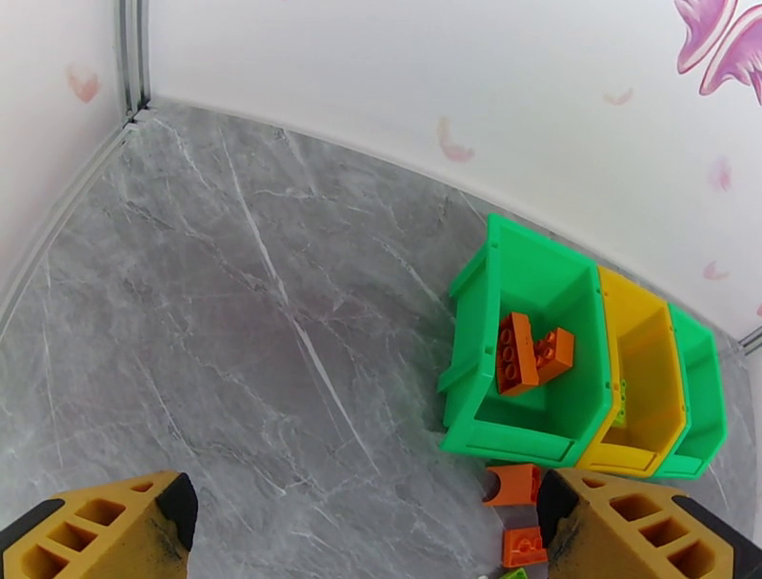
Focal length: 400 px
If someone said the camera shows the orange brick at x=553, y=350 on the gripper's right, would you agree or disagree?
Agree.

Someone sees this photo reflected in a mirror. Which half, left or right, should they look at to find the part of the yellow bin at x=657, y=403?
Left.

Would the yellow bin at x=657, y=403 appear on the left or right if this photo were shown unmirrored?
Right.

